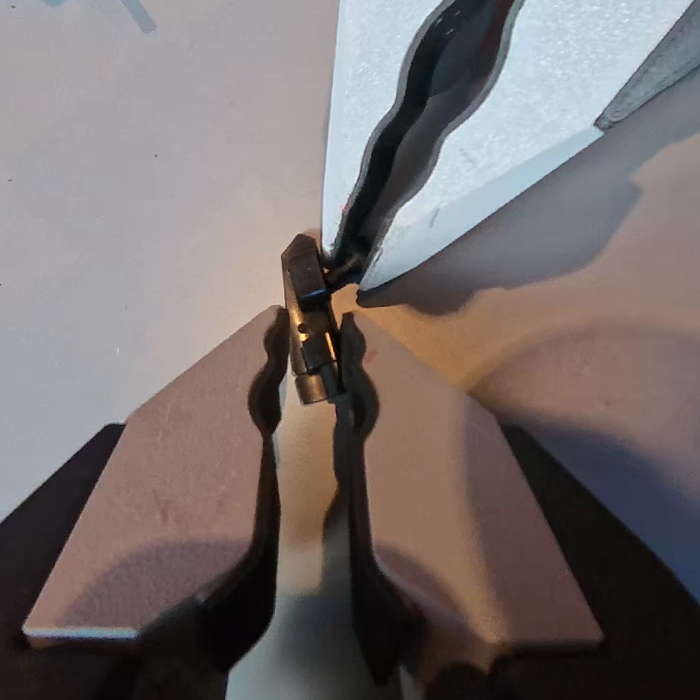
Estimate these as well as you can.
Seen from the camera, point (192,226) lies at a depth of 6 inches.
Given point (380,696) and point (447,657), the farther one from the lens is point (380,696).
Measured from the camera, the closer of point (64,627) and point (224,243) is point (64,627).
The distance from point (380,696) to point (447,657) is 3 inches.
